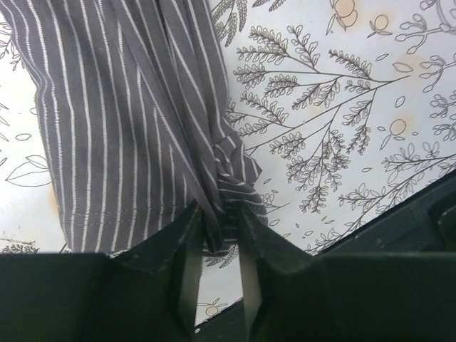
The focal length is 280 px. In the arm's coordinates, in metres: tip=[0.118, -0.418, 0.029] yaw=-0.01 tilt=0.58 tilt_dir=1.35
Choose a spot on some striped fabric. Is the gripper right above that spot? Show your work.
Striped fabric: pixel (129, 75)
Spot straight below the gripper: (217, 200)
Offset right in the picture ≈ -0.046 m
Offset up in the picture ≈ 0.068 m
Picture right, in the arm's axes = (cos(yaw), sin(yaw)) = (cos(-0.01), sin(-0.01)) = (1.000, -0.010)
Picture up, in the arm's axes = (-sin(yaw), cos(yaw)) = (0.010, 1.000)
Move = offset right * picture right + offset up * picture up = -0.046 * (1.000, -0.010) + 0.068 * (0.010, 1.000) = (-0.045, 0.068) m
New position = tip + move = (0.118, -0.418) + (-0.045, 0.068) = (0.073, -0.350) m
Distance to move = sqrt((-0.045)^2 + 0.068^2) = 0.082 m
Lined up (within 0.02 m)? 0.082 >= 0.02, so no
